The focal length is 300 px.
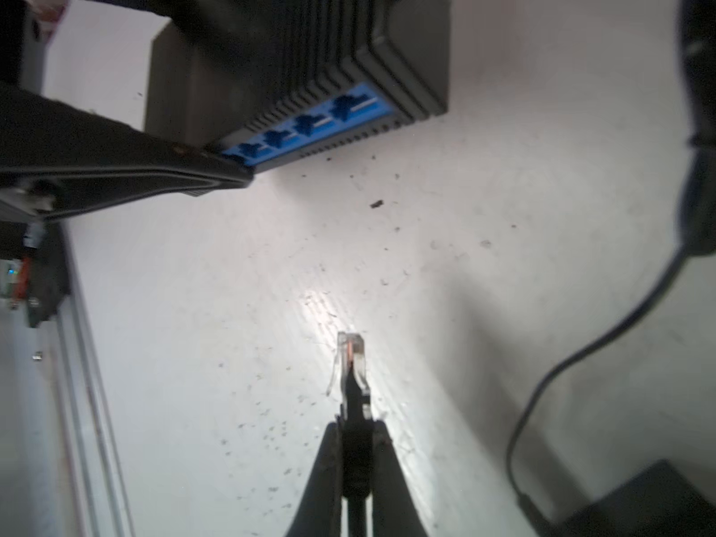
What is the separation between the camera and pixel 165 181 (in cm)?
11.4

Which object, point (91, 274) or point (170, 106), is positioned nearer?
point (170, 106)

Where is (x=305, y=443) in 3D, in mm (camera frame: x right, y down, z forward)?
(-28, 86, 159)

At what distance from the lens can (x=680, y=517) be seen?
0.096 meters

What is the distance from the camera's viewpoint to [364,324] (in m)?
0.151

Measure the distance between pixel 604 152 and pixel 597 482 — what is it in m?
0.111

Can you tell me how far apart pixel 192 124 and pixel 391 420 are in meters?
0.141

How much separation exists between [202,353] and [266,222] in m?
0.094

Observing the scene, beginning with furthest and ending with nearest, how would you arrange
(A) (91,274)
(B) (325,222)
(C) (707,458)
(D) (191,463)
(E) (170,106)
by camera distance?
(A) (91,274) → (D) (191,463) → (B) (325,222) → (E) (170,106) → (C) (707,458)

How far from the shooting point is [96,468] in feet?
0.797

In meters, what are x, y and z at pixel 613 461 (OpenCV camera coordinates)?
(0.087, 0.062, 0.104)

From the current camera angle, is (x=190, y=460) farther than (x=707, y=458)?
Yes

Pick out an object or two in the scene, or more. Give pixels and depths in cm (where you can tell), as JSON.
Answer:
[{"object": "clear plastic network plug", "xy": [349, 359]}, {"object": "white tabletop", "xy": [215, 287], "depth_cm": 20.3}]

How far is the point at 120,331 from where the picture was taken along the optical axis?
0.818 ft

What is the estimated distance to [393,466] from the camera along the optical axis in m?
0.075

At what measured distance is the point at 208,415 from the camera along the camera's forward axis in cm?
19.3

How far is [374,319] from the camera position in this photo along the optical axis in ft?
0.488

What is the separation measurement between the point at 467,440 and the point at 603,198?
0.336 ft
